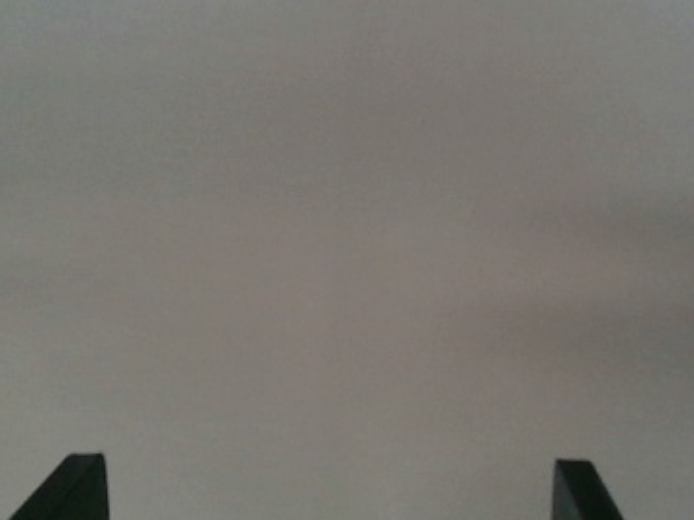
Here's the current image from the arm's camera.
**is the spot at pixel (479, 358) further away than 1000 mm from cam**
no

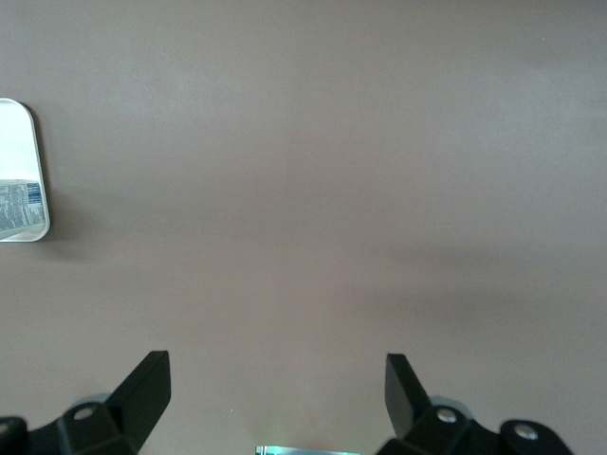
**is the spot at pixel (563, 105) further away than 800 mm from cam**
no

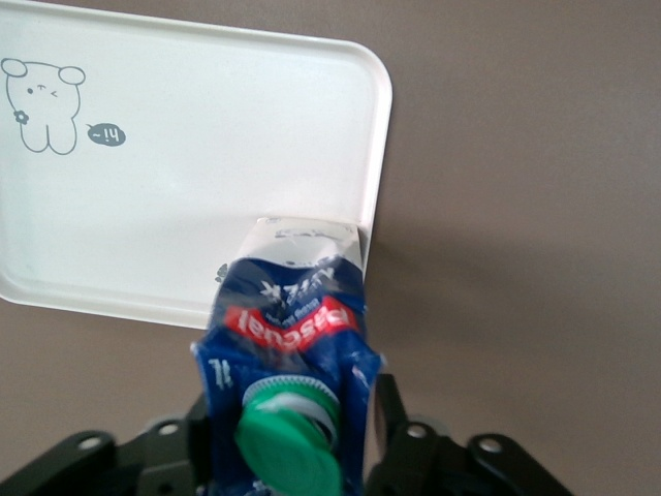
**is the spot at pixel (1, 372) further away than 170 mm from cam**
yes

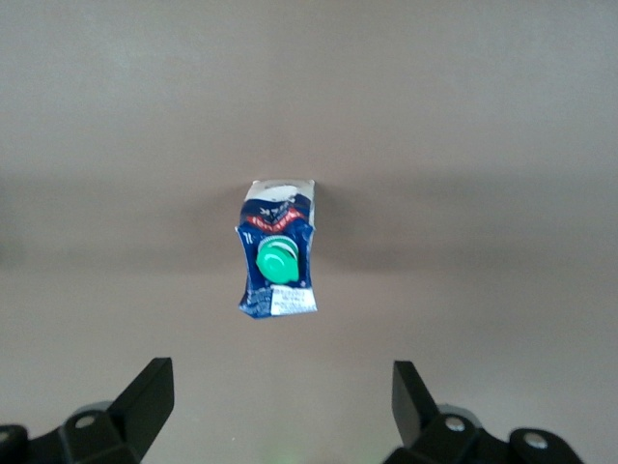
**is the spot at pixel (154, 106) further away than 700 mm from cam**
no

